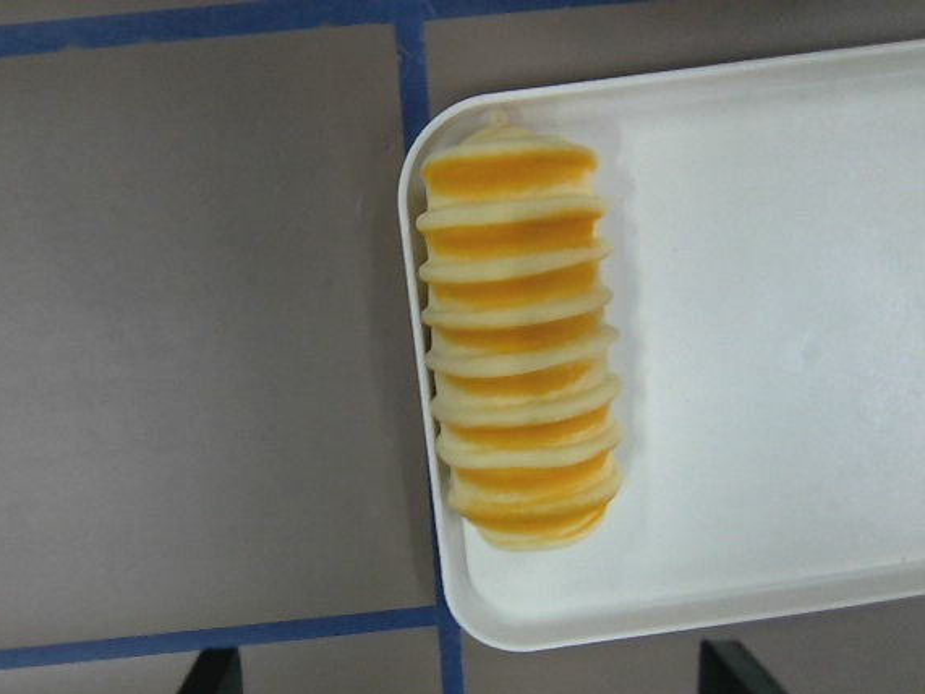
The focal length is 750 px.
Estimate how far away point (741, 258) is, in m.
0.29
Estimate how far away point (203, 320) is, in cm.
28.5
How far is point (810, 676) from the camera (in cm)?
34.4
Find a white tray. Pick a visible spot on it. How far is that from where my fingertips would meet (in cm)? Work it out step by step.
Where the fingertips would meet: at (465, 660), depth: about 16.0 cm
White tray: at (760, 182), depth: about 27.8 cm
Ahead = object depth - fingertip depth = 27.8 - 16.0 = 11.8 cm
Right of the fingertips: about 11.8 cm
Down from the fingertips: about -13.4 cm
Straight-line distance = sqrt(ahead^2 + right^2 + down^2) = sqrt(11.8^2 + 11.8^2 + (-13.4)^2) = 21.4 cm
